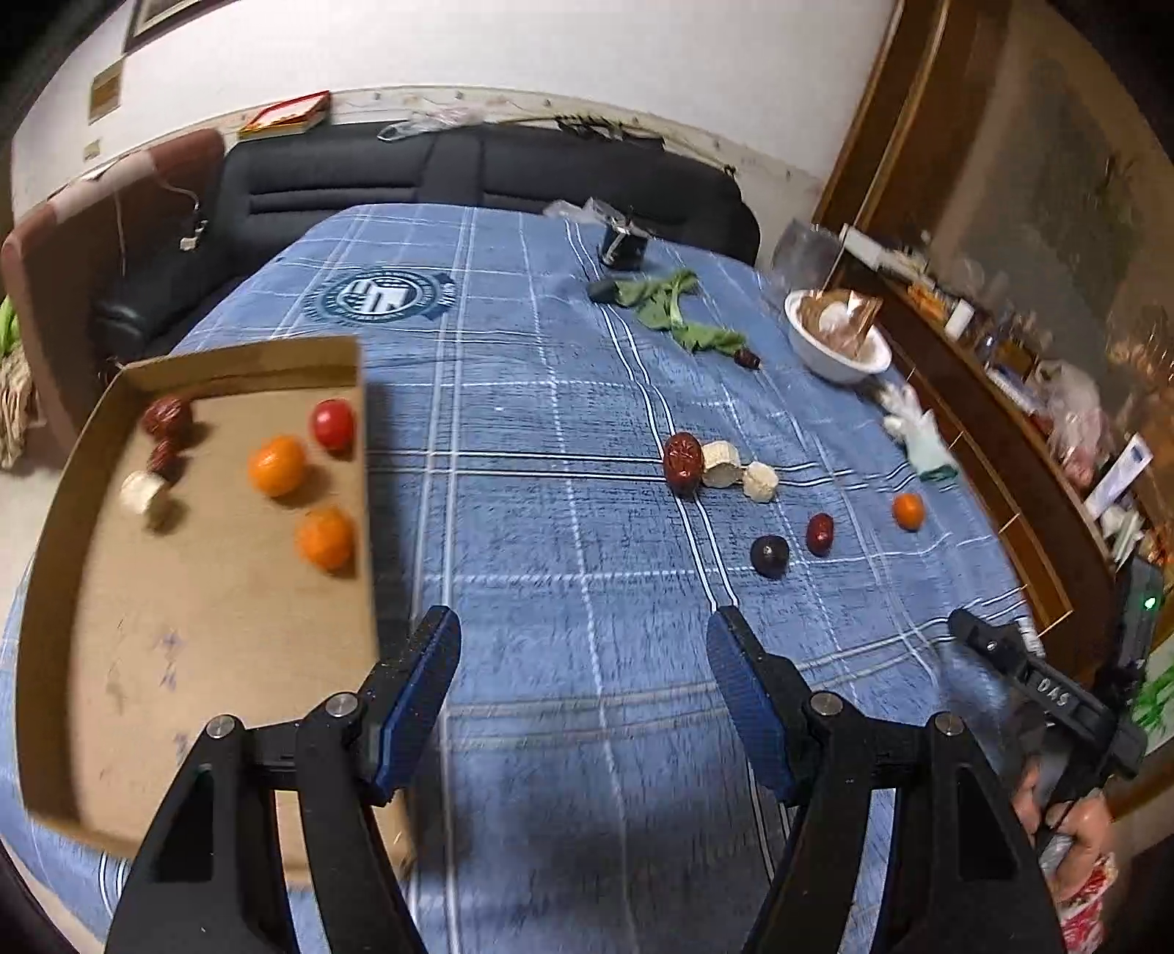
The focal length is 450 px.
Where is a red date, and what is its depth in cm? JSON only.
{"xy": [684, 464], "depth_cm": 28.1}
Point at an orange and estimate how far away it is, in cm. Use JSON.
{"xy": [908, 511], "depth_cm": 32.1}
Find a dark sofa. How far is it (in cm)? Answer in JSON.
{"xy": [439, 175], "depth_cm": 101.8}
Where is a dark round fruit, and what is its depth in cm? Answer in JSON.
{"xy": [769, 555], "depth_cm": 25.4}
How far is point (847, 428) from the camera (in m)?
0.406
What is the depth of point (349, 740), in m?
0.063
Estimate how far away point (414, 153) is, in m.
0.964
